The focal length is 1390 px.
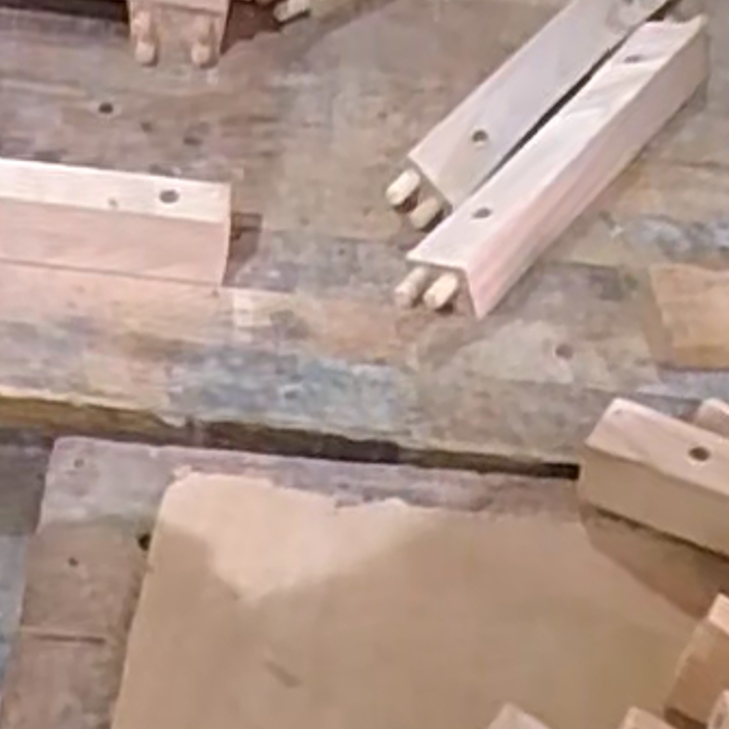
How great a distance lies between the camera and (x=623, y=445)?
624mm

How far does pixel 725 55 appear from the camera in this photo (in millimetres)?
833

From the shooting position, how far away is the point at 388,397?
0.677m

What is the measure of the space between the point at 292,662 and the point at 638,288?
0.916ft

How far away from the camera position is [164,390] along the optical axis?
2.190ft

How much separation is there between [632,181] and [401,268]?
6.04 inches

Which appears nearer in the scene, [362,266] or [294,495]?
[294,495]

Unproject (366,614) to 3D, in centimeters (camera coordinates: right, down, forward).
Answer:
(0.1, 10.6, 59.2)

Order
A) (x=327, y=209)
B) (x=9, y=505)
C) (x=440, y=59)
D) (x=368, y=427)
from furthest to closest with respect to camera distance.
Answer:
1. (x=9, y=505)
2. (x=440, y=59)
3. (x=327, y=209)
4. (x=368, y=427)

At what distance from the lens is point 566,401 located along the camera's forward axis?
685 millimetres

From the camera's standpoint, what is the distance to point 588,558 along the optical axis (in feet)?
2.030

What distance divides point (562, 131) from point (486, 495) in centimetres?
22.8

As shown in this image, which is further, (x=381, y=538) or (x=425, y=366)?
(x=425, y=366)

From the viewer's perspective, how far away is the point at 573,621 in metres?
0.599

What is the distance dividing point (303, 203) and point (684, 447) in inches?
9.55

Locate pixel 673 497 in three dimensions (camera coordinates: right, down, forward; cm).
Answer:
(13.5, 5.8, 62.0)

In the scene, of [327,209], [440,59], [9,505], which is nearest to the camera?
[327,209]

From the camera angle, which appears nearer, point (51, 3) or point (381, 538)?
point (381, 538)

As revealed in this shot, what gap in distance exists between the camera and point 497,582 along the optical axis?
60.8cm

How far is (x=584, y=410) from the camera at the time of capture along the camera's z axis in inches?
26.85

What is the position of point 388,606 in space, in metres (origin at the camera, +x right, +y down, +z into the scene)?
(0.010, 0.103, 0.596)

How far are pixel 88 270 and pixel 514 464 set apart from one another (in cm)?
23.3
